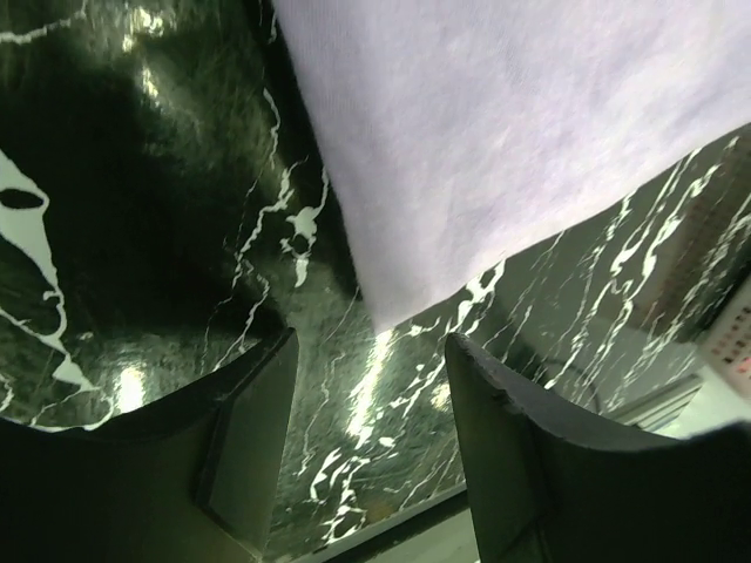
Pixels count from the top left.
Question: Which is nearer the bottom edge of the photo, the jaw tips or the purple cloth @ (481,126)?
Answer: The jaw tips.

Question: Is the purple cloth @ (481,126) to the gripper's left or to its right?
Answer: Right.

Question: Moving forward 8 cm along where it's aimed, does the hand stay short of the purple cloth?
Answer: No.

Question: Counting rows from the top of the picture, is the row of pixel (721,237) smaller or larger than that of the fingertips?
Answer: Smaller.

